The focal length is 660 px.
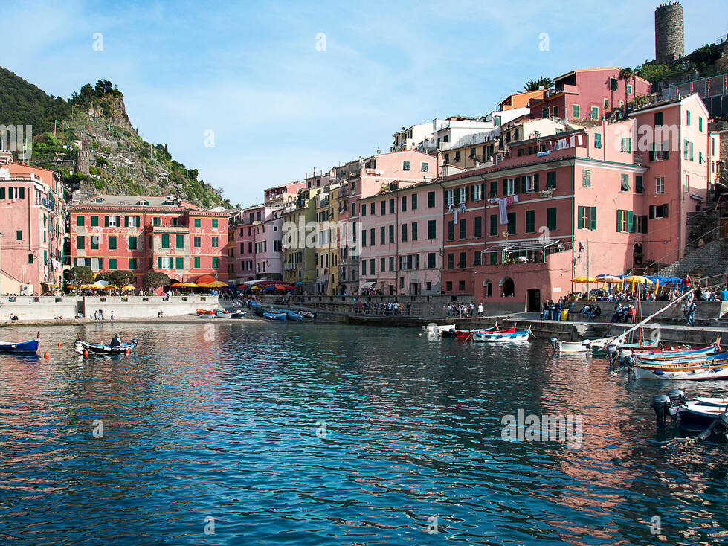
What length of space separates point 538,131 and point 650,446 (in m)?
47.3

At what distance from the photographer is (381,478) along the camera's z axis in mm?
14629

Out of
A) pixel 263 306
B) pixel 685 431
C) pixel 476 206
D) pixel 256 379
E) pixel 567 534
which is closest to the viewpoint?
pixel 567 534

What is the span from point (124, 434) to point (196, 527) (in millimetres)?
7862

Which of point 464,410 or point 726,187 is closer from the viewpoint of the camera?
point 464,410

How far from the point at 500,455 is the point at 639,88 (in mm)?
65357

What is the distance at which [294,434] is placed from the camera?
1880cm

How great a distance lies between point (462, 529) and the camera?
1175 centimetres

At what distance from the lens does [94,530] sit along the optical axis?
11.3 meters

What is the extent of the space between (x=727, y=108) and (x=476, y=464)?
5977 cm

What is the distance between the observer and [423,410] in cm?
2253

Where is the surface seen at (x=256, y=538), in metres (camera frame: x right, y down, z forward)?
(-1.83, 4.50, 11.16)

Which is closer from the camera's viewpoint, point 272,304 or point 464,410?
point 464,410

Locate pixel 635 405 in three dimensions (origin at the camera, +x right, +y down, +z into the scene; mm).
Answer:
(9221, 4527, 23259)

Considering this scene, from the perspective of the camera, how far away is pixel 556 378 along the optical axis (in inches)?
1155

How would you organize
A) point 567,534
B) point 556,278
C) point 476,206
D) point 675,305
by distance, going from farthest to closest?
point 476,206
point 556,278
point 675,305
point 567,534

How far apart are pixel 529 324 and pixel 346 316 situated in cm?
2359

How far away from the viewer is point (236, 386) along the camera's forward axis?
1077 inches

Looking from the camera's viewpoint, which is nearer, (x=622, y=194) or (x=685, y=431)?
(x=685, y=431)

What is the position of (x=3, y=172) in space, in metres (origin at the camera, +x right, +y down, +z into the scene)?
(-38.69, -10.73, 68.83)

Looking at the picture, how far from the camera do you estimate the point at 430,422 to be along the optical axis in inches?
808

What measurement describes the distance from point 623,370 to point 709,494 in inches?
710

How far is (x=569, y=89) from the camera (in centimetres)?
6816
